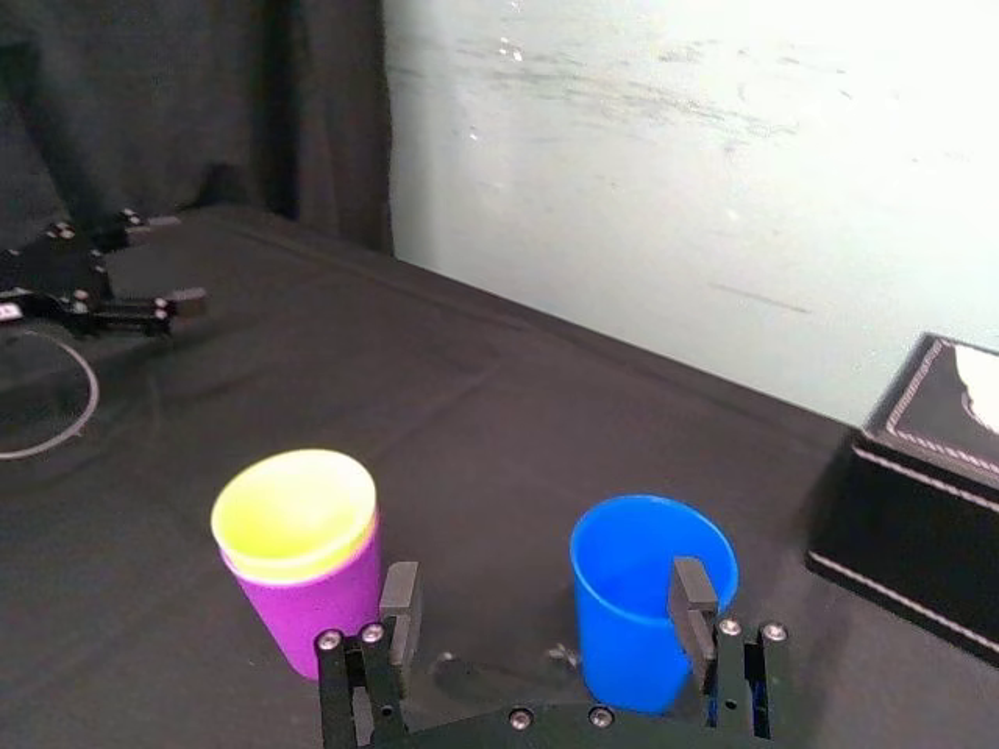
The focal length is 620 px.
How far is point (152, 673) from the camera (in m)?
0.29
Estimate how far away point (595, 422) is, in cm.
44.4
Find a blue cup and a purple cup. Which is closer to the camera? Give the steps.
Blue cup: at (626, 545), depth ≈ 27.7 cm
Purple cup: at (337, 599), depth ≈ 24.5 cm
Depths: 24.5 < 27.7
Closer: purple cup
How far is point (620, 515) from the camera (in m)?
0.27
